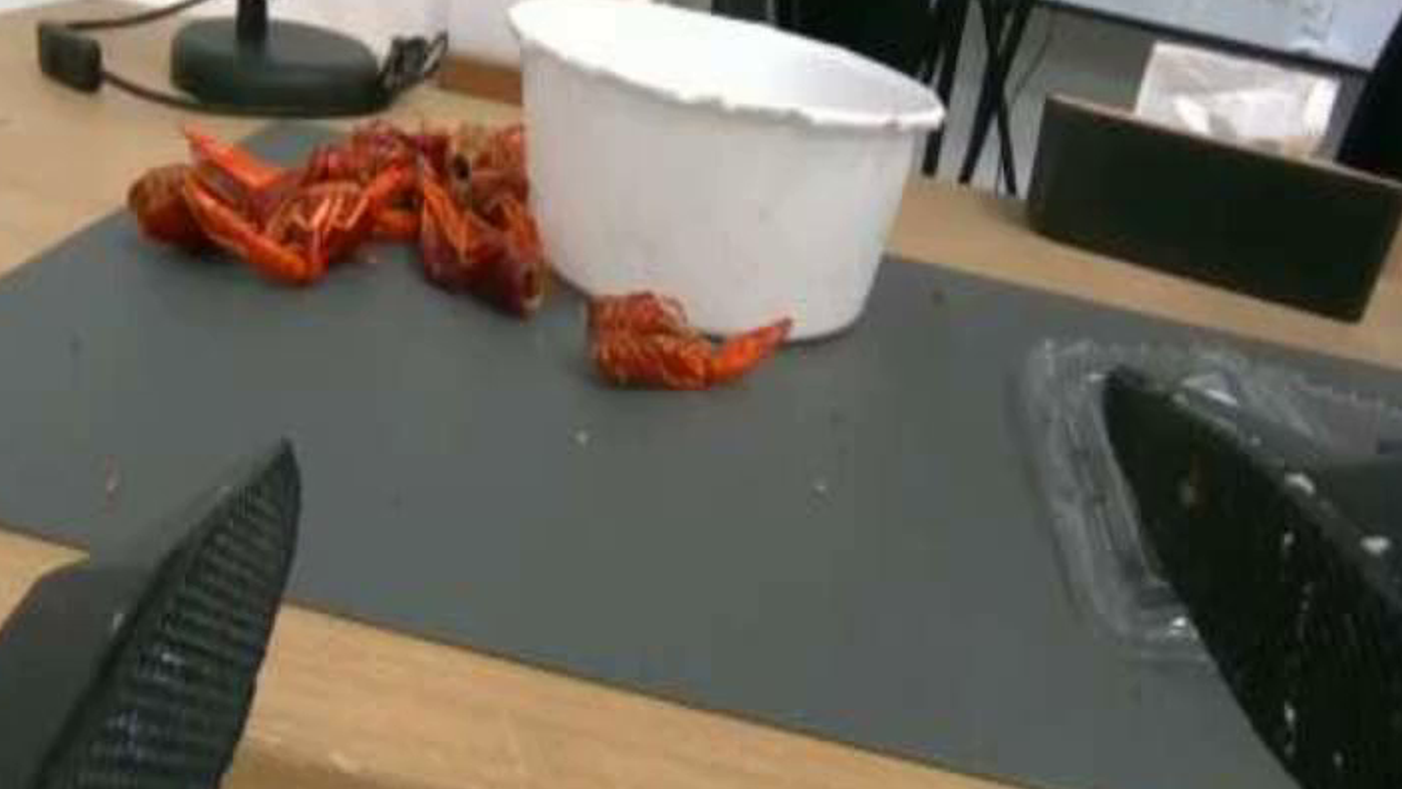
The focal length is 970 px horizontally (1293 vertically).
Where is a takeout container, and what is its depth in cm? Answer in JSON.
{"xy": [717, 160], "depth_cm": 41.7}
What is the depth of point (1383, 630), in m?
0.076
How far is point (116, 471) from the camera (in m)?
0.303
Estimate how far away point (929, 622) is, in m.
0.307
